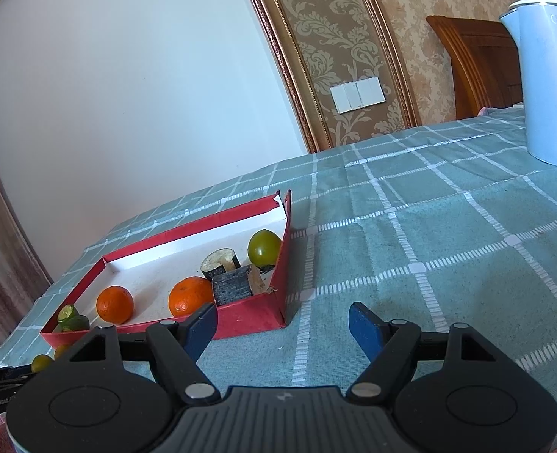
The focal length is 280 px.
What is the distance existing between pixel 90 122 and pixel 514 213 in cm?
114.6

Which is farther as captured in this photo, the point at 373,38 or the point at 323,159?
the point at 373,38

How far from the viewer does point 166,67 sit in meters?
0.79

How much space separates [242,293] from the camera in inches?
8.25

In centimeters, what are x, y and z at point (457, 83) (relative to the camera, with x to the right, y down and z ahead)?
(66.6, -54.7, 81.2)

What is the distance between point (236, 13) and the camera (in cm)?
75.2

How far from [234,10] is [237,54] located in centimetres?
17.4

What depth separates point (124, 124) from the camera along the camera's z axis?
835mm

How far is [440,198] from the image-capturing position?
0.27 metres

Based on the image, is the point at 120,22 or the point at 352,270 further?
the point at 120,22

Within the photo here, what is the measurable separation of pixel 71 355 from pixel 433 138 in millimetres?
584

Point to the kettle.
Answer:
[551, 81]

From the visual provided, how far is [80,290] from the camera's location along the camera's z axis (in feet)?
1.11

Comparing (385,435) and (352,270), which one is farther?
(352,270)

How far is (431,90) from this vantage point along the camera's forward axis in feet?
2.89

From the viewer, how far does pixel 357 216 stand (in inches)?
12.13

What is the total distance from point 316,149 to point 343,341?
2.489 feet

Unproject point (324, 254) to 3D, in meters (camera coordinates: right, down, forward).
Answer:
(0.043, 0.026, 0.265)
